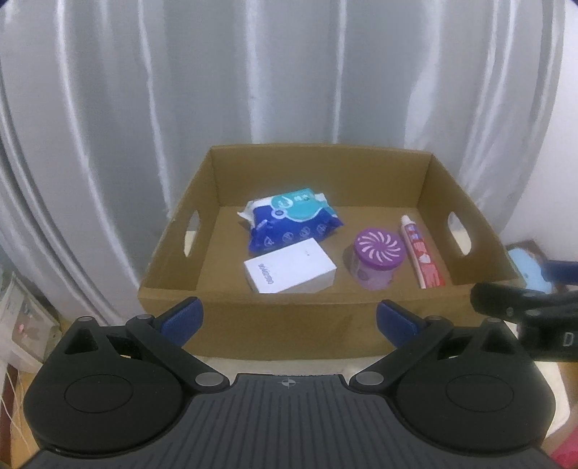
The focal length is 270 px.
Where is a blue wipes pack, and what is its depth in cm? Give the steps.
Pixel: (293, 222)
Edges: (250, 229), (333, 210)
Size in pixels = sqrt((333 - 250)^2 + (229 - 210)^2) = 85 px
Real size: about 12.0 cm
Depth = focal length * real size / size in pixels = 270 * 12.0 / 85 = 38.1 cm
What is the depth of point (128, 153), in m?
0.454
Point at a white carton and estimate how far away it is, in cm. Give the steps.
Pixel: (289, 271)
Edges: (251, 286), (330, 259)
Size in pixels = sqrt((330 - 251)^2 + (286 - 259)^2) = 83 px
Real size: about 10.0 cm
Depth = focal length * real size / size in pixels = 270 * 10.0 / 83 = 32.5 cm
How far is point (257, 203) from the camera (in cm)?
38.1
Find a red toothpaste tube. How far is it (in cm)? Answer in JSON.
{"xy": [421, 256], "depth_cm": 35.8}
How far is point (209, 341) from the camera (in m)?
0.248
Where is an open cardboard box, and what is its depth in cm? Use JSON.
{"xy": [231, 310], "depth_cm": 21.0}
